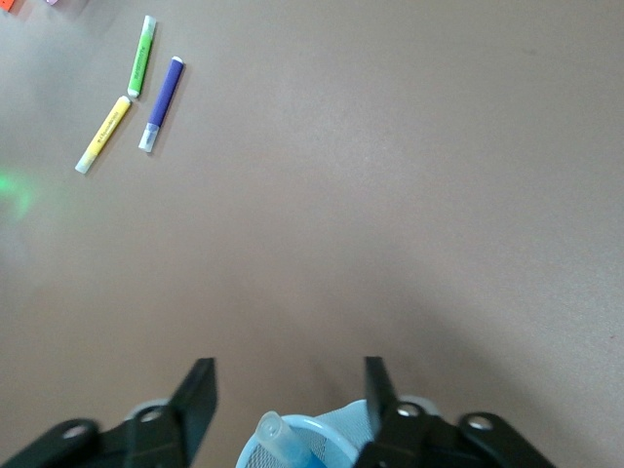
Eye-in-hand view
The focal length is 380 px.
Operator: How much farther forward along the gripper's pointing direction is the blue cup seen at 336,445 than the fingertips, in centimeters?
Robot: about 1.5 centimeters
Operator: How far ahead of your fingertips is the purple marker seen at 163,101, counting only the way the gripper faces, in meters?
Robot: about 0.358 meters
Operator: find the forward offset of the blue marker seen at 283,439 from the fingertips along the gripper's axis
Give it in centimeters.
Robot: about 1.8 centimeters
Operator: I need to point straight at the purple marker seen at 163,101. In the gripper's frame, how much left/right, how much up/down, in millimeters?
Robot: left by 185 millimeters / up by 196 millimeters
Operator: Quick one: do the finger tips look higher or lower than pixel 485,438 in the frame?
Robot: higher
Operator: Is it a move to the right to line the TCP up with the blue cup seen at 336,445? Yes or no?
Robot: yes
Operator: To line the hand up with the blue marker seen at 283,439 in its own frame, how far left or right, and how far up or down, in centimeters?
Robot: left by 0.5 centimeters / down by 4.4 centimeters
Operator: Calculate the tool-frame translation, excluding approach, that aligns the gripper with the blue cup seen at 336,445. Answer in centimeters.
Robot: right by 2.2 centimeters / down by 4.5 centimeters
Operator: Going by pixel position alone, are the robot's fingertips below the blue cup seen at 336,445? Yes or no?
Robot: no
